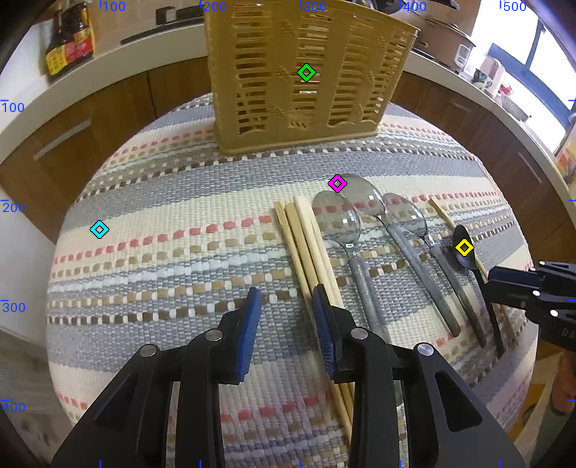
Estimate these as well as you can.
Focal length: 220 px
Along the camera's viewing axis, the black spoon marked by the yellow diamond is 6.0in out.
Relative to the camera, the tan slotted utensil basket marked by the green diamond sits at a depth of 5.4in.
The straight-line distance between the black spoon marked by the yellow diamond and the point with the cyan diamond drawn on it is 12.7in.
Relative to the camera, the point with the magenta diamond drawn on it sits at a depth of 7.2in.
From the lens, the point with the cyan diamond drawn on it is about 5.6in away.
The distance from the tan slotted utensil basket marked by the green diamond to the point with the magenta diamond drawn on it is 3.9in.
